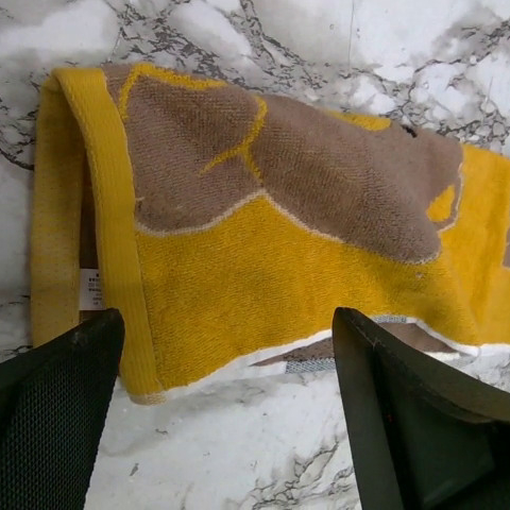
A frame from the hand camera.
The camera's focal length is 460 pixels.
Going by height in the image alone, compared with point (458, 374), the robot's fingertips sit higher.
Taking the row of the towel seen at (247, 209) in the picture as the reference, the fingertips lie below it.
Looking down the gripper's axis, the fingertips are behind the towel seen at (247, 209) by 2.2 in.
